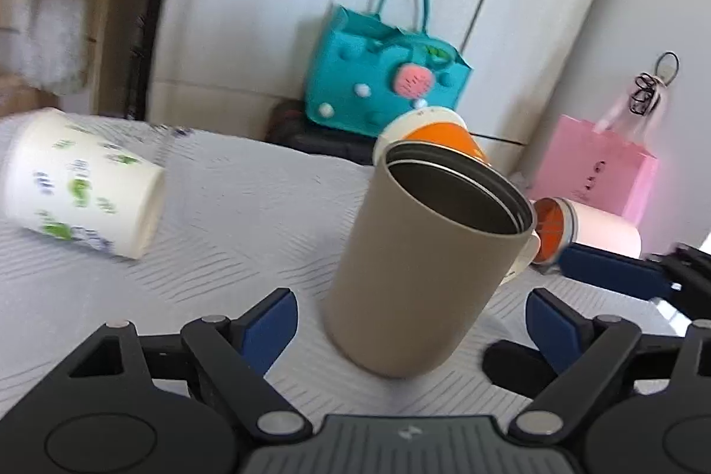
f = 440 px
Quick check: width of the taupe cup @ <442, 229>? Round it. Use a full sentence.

From the image, the width of the taupe cup @ <442, 229> is estimated at 7 cm.

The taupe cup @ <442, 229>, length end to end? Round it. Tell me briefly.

The length of the taupe cup @ <442, 229> is about 11 cm.

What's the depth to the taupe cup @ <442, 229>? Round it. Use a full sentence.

The taupe cup @ <442, 229> lies at roughly 16 cm from the camera.

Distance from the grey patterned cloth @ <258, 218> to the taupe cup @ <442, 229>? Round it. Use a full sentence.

Taking depth into account, the taupe cup @ <442, 229> and the grey patterned cloth @ <258, 218> are 16 cm apart.

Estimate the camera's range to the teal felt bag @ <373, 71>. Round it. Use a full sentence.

Relative to the camera, the teal felt bag @ <373, 71> sits at a depth of 79 cm.

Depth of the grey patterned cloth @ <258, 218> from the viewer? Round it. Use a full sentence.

The distance between the lens and the grey patterned cloth @ <258, 218> is 28 cm.

